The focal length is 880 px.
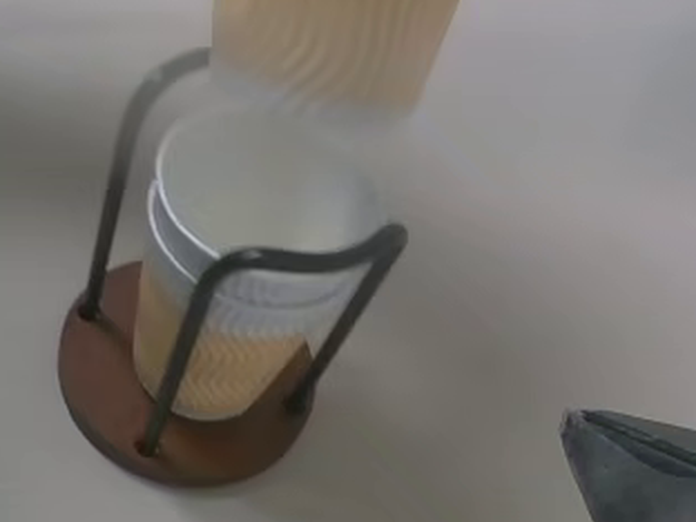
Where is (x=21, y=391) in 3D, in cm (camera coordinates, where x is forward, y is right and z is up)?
(31.4, -12.2, -4.8)

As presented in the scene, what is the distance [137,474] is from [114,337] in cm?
5.7

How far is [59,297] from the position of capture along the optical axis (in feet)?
1.140

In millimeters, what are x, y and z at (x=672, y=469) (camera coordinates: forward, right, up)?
(85, 30, -19)

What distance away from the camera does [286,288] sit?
24.5 centimetres

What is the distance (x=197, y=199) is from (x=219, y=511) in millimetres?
121

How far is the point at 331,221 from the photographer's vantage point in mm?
274

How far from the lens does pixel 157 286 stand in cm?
27.0

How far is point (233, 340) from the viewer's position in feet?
0.871

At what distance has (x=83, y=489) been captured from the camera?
0.974 feet

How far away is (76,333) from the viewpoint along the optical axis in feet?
1.090

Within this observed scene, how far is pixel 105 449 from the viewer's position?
0.305m

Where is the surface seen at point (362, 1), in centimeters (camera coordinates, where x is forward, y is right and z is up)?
(21.3, 0.2, 5.9)

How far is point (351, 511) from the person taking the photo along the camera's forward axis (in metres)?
0.328
